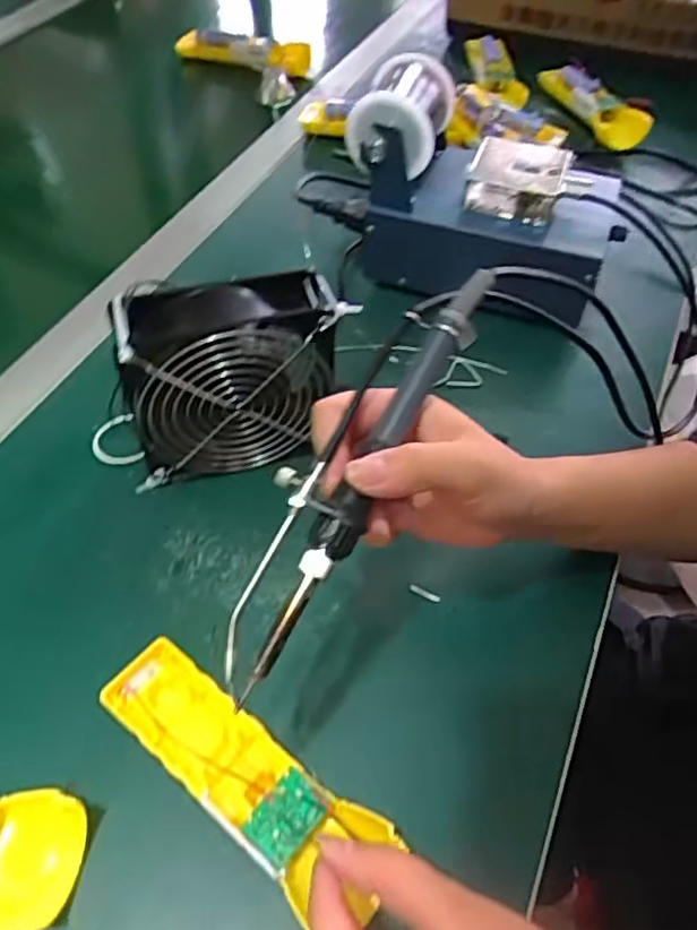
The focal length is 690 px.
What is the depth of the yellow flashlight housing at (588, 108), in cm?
71.4
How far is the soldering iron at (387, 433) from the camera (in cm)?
29.5
